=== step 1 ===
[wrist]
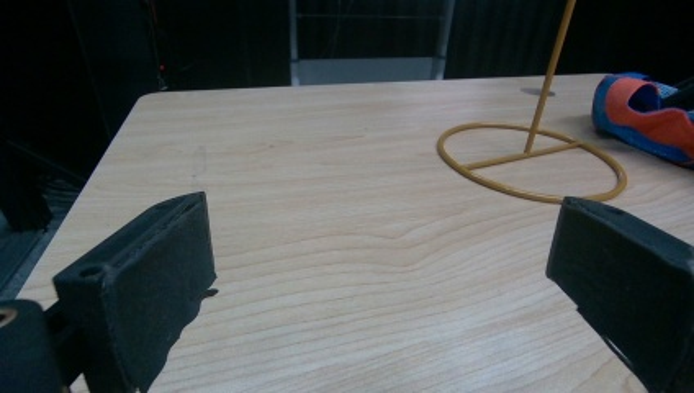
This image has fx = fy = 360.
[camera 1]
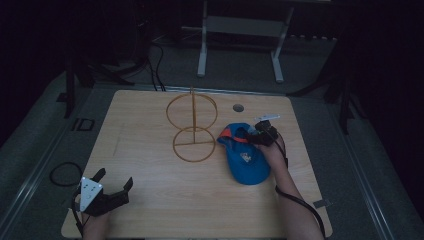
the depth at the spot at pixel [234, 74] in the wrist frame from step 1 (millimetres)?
Maybe 1594 millimetres.
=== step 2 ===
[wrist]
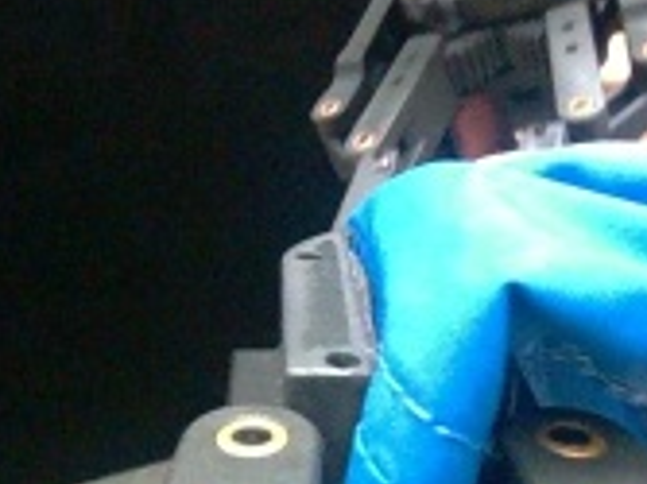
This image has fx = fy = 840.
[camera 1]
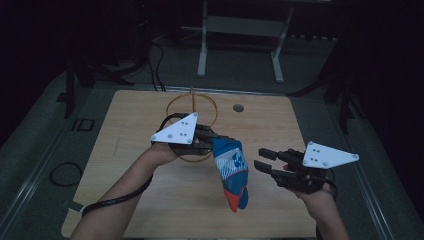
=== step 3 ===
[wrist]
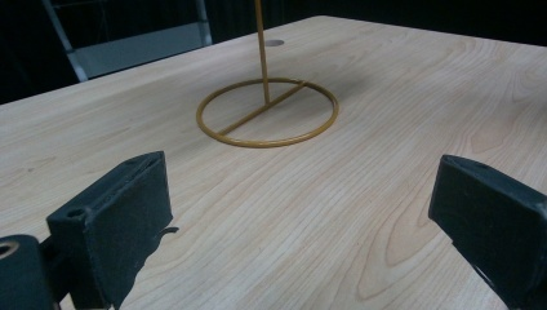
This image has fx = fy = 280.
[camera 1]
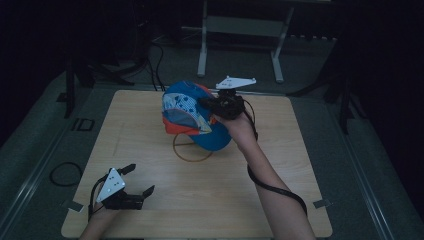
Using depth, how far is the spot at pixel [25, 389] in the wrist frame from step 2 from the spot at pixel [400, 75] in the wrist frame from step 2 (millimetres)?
About 1301 millimetres, straight-line.
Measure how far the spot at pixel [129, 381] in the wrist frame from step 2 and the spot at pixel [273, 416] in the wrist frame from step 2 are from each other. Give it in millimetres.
The distance is about 1379 millimetres.
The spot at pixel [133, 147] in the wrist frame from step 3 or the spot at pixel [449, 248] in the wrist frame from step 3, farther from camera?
It would be the spot at pixel [133, 147] in the wrist frame from step 3.
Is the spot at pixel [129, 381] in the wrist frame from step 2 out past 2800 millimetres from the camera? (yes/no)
No
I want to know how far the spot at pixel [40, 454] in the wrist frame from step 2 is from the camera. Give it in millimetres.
That's 1473 millimetres.
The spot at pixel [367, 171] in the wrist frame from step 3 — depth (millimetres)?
Somewhere near 229 millimetres.
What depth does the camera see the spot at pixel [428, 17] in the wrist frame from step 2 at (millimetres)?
It's 248 millimetres away.
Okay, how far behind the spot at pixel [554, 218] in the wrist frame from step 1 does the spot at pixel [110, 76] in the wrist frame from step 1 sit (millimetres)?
The gap is 902 millimetres.
